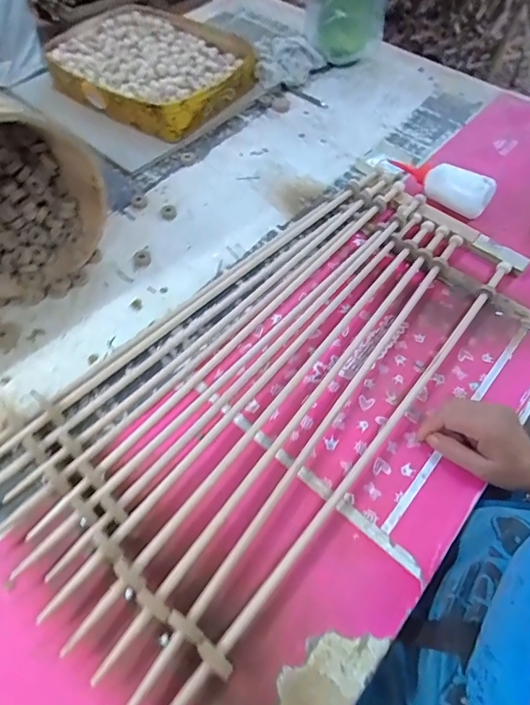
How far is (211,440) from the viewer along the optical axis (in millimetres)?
498

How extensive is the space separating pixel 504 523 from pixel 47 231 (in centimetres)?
67.4

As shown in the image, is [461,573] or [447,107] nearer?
[461,573]

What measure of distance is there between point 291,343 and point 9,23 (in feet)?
7.08

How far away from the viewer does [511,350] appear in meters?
0.56

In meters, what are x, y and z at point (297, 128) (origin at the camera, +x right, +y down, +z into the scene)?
(0.062, -0.428, 0.816)

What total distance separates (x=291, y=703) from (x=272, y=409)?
0.28m

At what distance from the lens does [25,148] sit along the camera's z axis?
592mm

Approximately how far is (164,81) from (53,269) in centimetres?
45.1

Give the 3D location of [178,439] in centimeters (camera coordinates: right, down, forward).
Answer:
(-10.1, 10.3, 49.1)

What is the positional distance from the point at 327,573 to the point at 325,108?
2.752ft

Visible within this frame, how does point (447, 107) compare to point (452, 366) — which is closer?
point (452, 366)

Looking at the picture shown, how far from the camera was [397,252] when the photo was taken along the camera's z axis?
0.64 metres

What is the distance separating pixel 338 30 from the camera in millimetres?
924

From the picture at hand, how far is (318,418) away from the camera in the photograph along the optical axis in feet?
1.67

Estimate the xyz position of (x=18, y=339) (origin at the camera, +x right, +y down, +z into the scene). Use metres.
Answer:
(-0.328, -0.017, 0.556)

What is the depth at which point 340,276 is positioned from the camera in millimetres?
625

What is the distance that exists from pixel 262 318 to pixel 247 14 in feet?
2.92

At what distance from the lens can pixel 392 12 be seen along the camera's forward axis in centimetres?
125.5

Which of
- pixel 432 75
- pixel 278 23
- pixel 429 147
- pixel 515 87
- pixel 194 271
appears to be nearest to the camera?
pixel 194 271

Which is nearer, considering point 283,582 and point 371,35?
point 283,582

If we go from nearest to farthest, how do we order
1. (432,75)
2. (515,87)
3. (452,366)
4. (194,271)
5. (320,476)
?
(320,476) < (452,366) < (194,271) < (432,75) < (515,87)

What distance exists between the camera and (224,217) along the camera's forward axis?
27.32 inches
